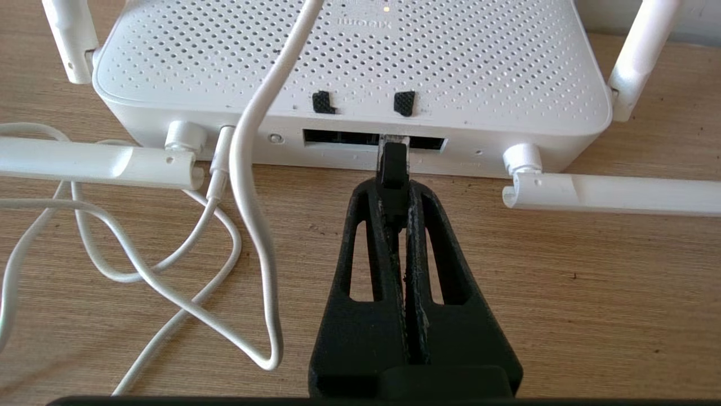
Q1. What is the depth value of the spot at pixel x=631, y=268, in inches? Just the number.
A1. 5.7

Q2. Where in the image can you see the desk?
A2. x=612, y=256

Q3. Is there a router in this image? Return a boolean.
A3. true

Q4. Point to the dark port strip, then give the depth in inches.
A4. x=338, y=137, 5.8 inches

